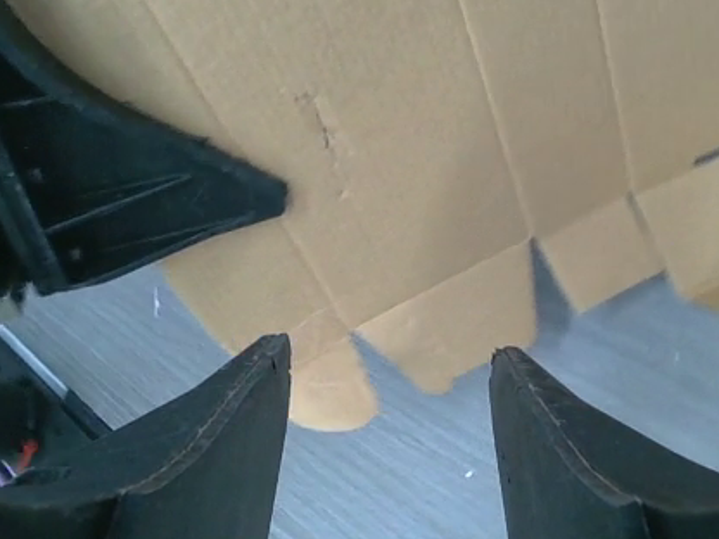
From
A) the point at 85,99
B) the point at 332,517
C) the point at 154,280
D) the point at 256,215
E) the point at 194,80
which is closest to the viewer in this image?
the point at 85,99

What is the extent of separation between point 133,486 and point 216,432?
2.4 centimetres

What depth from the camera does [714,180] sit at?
0.282 metres

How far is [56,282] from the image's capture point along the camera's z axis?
0.218 meters

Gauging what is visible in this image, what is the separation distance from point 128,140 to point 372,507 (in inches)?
10.12

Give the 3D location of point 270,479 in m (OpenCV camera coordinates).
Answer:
(-0.017, 0.040, 0.131)

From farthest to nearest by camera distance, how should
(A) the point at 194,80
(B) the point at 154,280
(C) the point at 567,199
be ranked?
1. (B) the point at 154,280
2. (C) the point at 567,199
3. (A) the point at 194,80

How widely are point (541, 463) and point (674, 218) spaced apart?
22.8 centimetres

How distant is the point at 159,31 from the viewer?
207 millimetres

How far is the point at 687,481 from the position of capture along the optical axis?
7.1 centimetres

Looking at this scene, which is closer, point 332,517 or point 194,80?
point 194,80

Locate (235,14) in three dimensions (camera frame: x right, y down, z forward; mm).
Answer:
(-37, -78, 208)

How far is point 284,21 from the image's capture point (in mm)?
213

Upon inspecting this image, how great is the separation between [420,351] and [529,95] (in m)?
0.123

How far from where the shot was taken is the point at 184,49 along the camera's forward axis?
211 millimetres

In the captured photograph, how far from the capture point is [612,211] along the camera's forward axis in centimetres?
28.7

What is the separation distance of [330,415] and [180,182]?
0.119m

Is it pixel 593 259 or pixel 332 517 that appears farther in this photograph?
pixel 332 517

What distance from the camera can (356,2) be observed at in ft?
0.702

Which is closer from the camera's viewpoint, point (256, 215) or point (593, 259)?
point (256, 215)

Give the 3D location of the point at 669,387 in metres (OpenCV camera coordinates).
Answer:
(0.146, 0.056, 0.309)

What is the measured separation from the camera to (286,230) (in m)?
0.257

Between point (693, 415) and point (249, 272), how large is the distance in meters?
0.210
